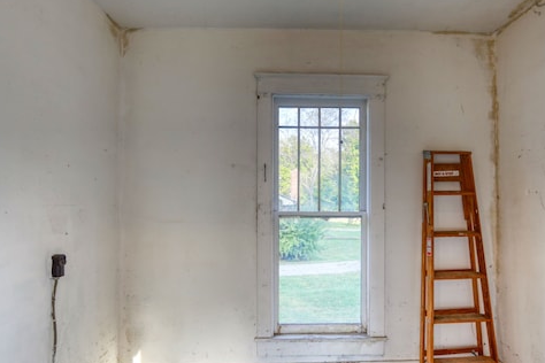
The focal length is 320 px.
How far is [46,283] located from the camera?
1.66 m

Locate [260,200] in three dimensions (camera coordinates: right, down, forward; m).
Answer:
(-0.08, 0.14, 2.31)

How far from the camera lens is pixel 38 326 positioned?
5.25ft

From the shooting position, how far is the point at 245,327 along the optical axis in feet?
7.46

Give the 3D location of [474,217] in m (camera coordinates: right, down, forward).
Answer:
(1.44, 0.26, 2.20)

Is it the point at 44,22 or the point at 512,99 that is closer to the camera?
the point at 44,22

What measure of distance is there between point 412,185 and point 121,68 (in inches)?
89.0

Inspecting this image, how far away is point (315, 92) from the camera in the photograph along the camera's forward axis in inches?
91.5

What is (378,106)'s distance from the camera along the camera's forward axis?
2.32 metres

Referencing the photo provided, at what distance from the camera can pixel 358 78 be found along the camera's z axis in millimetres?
2324

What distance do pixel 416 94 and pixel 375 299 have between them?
4.98 feet

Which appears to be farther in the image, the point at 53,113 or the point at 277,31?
the point at 277,31

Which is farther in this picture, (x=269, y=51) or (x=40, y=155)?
(x=269, y=51)

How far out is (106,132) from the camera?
2.23m

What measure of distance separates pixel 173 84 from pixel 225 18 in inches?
23.0

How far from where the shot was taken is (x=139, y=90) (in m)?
2.39

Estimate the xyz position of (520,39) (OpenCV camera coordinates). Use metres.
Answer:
(1.65, -0.94, 2.09)

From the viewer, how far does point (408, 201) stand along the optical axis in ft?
7.56

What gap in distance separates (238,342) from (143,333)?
68 cm

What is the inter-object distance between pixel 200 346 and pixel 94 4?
92.6 inches

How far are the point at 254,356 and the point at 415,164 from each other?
1800mm
